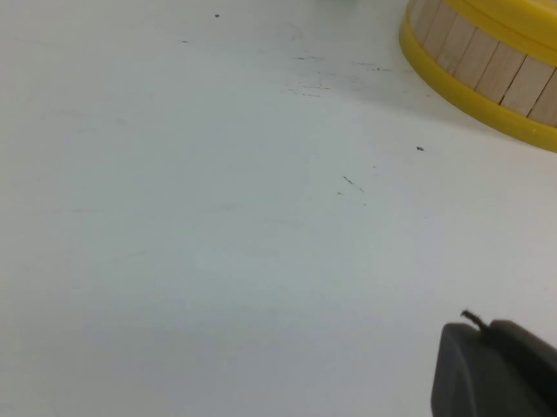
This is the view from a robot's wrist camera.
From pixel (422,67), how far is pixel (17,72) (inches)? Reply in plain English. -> The actual distance between pixel (422,67) and pixel (17,72) is close to 10.0 in.
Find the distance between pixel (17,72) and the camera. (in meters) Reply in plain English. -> From where the picture was taken, pixel (17,72) is about 0.315 m away.
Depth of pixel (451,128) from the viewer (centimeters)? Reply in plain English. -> From where the picture was taken, pixel (451,128) is about 36.6 cm away.
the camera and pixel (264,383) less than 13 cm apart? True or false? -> False
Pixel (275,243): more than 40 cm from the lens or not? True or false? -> False
